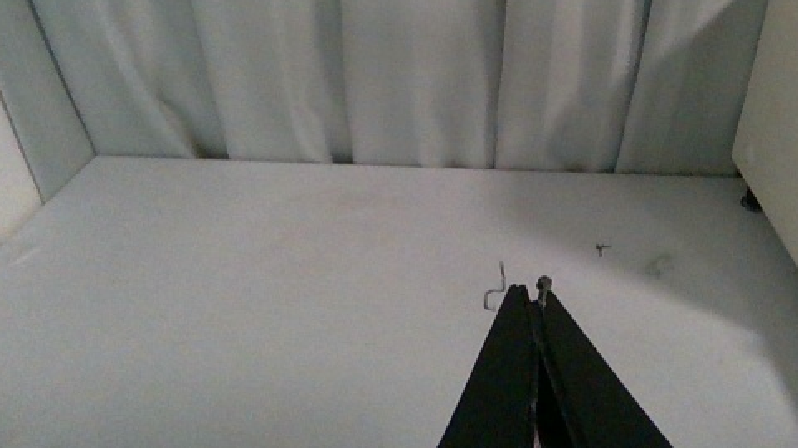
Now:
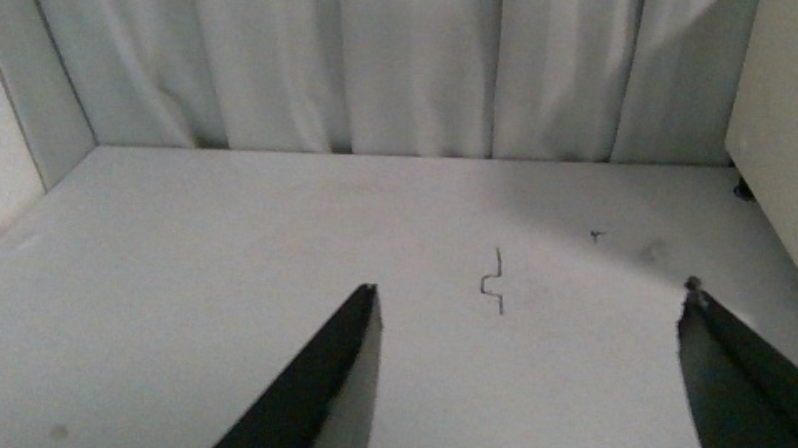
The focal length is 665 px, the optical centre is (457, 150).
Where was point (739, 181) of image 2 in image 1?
[746, 193]
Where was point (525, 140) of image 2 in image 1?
[528, 150]
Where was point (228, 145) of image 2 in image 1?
[227, 155]
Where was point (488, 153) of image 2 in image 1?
[491, 163]
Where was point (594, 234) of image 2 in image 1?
[599, 248]
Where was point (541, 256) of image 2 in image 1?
[545, 270]
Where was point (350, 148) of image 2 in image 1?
[351, 158]
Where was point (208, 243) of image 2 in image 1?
[207, 256]
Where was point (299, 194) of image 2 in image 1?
[300, 206]
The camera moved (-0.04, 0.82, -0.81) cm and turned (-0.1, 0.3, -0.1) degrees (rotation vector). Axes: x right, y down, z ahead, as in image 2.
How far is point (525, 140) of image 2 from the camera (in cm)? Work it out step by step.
In image 1: (528, 150)
Lens distortion: small
Corrected for the turn = (528, 150) rotated by (0.1, -0.3, 0.1) degrees = (524, 149)
Shift in y = 149 - 140 = 9 px, too small to triangulate
Depth: about 59.3 cm
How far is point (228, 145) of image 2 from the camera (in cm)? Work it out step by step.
In image 1: (227, 155)
Lens distortion: small
Corrected for the turn = (227, 155) rotated by (0.1, -0.3, 0.1) degrees = (223, 153)
Shift in y = 153 - 145 = 8 px, too small to triangulate
Depth: about 61.6 cm
